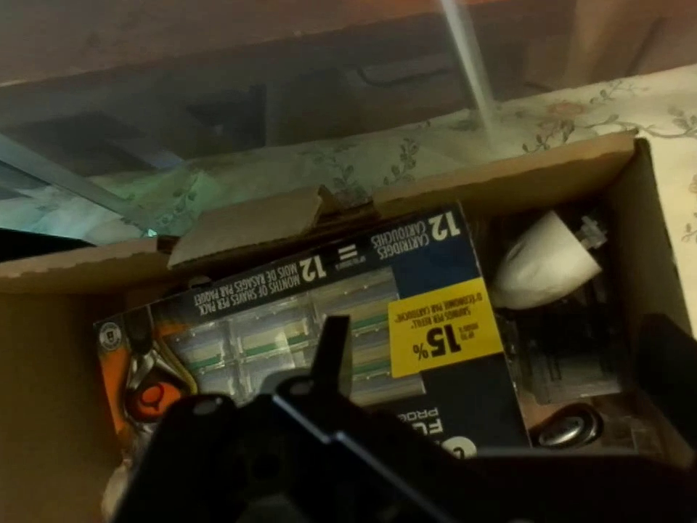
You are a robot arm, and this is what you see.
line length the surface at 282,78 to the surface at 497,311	14.9 cm.
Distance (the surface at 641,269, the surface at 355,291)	11.7 cm.
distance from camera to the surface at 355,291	22.7 cm.
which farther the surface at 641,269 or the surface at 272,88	The surface at 272,88.
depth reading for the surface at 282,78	24.4 cm.
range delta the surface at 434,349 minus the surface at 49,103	-4.1 cm.
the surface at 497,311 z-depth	25.7 cm.
